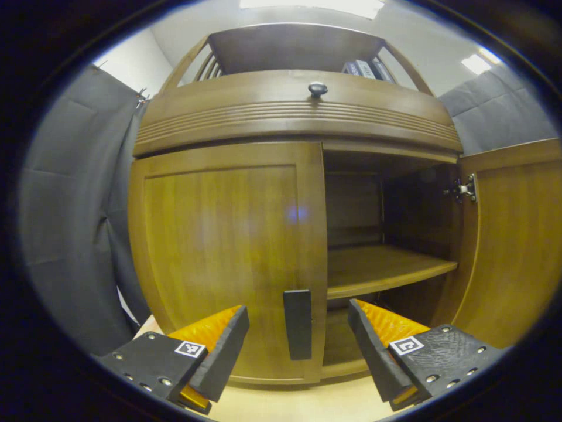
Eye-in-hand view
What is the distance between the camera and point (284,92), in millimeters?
around 225 millimeters
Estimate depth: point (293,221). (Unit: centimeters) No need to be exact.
around 23 centimeters
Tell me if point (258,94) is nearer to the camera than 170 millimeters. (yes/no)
no
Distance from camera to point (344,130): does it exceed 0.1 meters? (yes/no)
yes
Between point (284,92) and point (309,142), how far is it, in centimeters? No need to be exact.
around 10 centimeters
